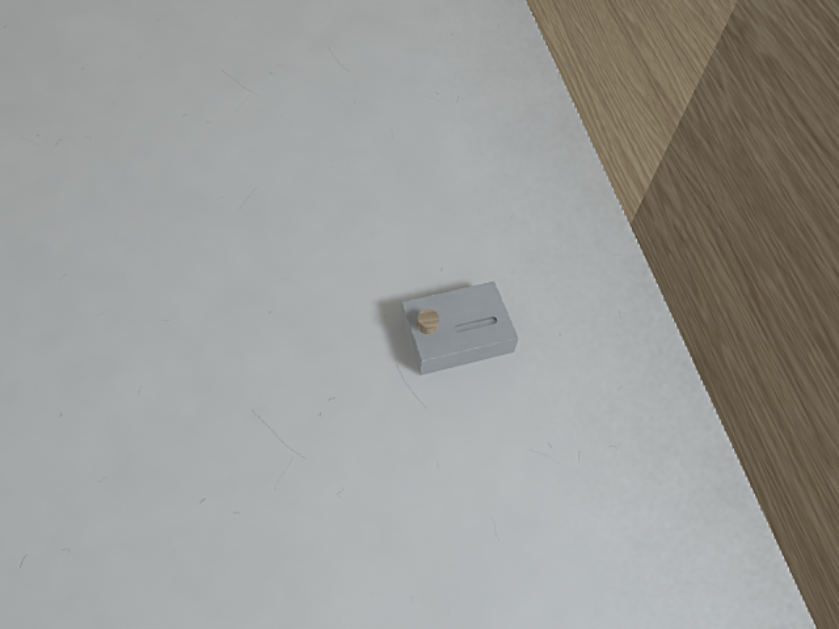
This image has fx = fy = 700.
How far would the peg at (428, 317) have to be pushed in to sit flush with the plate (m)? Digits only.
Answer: 0.01
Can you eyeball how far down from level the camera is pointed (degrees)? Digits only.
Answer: 58
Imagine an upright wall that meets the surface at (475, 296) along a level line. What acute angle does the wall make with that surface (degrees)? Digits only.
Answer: 90
